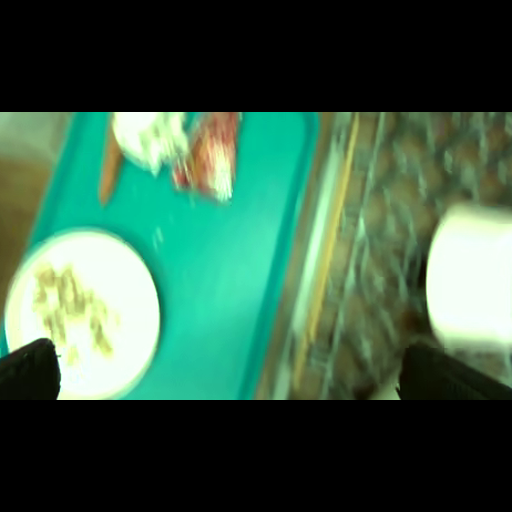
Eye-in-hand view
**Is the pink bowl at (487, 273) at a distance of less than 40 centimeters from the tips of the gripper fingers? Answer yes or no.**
Yes

